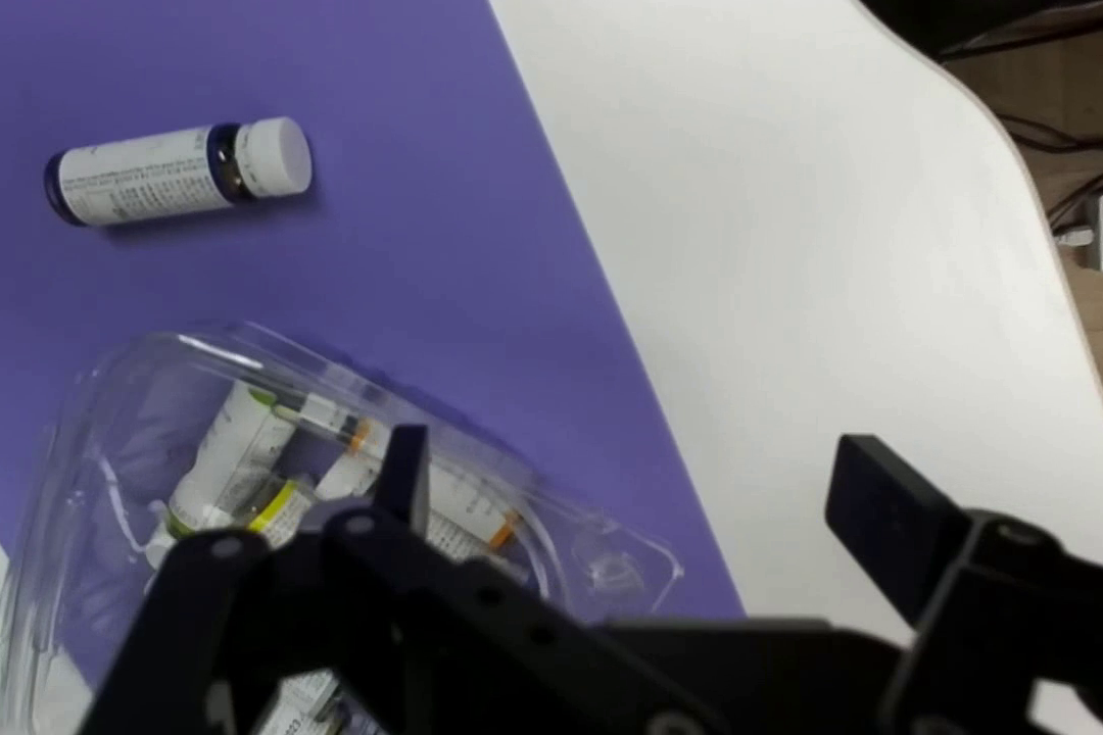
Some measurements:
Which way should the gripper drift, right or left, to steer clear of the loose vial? right
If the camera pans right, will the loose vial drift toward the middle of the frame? no
